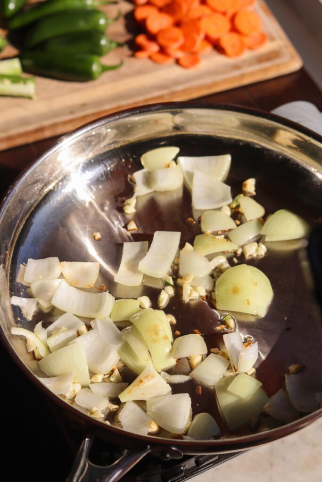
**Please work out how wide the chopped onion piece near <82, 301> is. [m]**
Maybe 0.017 metres.

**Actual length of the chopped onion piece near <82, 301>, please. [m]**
It's about 0.041 metres long.

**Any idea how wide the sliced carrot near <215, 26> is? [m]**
I'd say 0.023 metres.

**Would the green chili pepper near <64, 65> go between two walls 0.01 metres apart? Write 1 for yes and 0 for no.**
0

